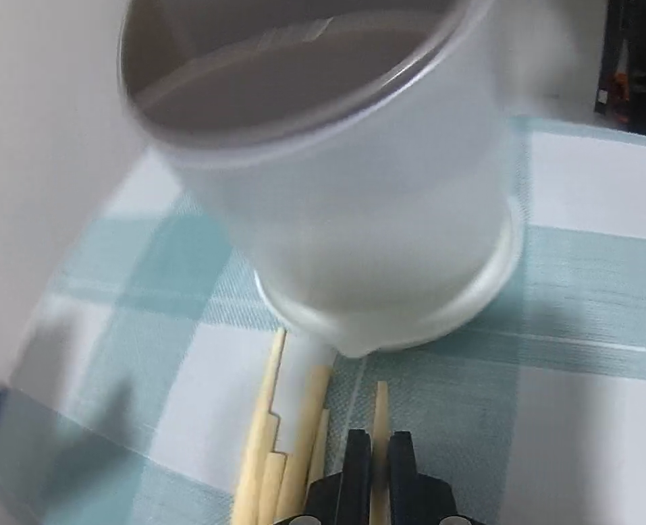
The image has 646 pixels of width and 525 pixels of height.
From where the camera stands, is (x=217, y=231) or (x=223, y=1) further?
(x=217, y=231)

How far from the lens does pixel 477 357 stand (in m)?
0.144

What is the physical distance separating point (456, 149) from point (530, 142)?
14.9 cm

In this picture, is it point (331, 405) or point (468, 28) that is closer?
point (468, 28)

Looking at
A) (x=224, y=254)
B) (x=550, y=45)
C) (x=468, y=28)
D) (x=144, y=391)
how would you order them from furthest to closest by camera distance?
(x=550, y=45), (x=224, y=254), (x=144, y=391), (x=468, y=28)

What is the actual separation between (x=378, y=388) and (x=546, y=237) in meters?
0.100

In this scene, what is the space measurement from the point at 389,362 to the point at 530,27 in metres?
1.509

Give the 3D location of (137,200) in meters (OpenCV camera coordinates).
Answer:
(-0.142, -0.051, 0.295)

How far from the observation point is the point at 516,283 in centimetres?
15.7

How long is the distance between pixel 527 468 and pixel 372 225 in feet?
0.309

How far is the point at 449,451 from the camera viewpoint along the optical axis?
0.126m

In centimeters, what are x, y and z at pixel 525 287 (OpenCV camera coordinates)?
(8.2, 0.8, 15.5)

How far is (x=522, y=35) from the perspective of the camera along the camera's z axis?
1.137 m

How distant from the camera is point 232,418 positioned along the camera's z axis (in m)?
0.162

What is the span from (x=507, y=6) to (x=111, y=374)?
1785 millimetres

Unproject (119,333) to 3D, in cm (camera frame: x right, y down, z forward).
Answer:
(-11.8, 3.5, 21.7)

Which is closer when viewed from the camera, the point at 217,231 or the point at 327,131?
the point at 327,131

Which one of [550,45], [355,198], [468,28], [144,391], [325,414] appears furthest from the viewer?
[550,45]

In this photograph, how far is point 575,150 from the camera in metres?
0.193

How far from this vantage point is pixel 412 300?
0.133 metres

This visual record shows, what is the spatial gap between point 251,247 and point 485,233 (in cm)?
7.2

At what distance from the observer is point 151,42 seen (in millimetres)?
112

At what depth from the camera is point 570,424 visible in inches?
4.57
